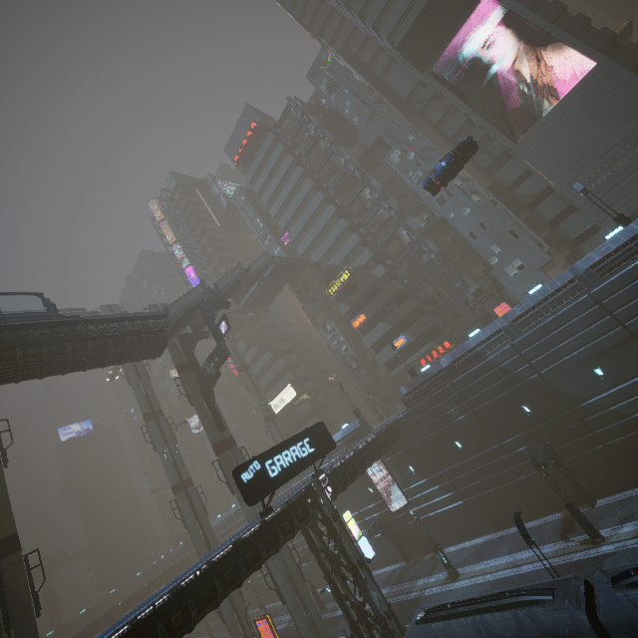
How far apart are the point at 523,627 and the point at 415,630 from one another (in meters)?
4.76

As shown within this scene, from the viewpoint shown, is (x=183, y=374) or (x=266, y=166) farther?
(x=266, y=166)

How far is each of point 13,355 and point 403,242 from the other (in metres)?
40.5

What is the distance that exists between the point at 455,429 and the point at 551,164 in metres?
27.6

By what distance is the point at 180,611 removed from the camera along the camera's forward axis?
45.0ft

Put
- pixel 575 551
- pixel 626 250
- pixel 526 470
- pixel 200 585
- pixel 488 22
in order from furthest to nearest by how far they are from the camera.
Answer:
pixel 488 22 > pixel 526 470 > pixel 626 250 > pixel 575 551 > pixel 200 585

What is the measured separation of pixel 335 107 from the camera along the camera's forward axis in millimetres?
47812

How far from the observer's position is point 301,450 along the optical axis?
19.9 meters

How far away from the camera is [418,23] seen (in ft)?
117

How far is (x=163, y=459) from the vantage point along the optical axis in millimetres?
36312

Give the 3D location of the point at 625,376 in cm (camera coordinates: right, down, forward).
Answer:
(2071, 387, 2155)

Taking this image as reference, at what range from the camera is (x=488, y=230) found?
1447 inches

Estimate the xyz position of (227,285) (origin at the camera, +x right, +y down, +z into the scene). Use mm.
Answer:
(-10598, -3880, 37062)

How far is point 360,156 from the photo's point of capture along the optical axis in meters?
46.0

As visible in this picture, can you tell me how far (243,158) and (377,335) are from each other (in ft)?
130

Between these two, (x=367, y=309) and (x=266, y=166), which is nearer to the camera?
(x=367, y=309)

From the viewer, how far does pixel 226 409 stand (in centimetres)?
7581

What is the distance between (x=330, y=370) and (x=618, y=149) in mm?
50037

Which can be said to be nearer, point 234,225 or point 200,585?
point 200,585

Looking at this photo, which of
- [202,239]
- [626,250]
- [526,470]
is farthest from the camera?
[202,239]

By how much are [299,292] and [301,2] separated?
154ft

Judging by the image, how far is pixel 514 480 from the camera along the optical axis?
25969 mm

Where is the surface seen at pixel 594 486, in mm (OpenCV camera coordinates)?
(19900, 12127, 23031)
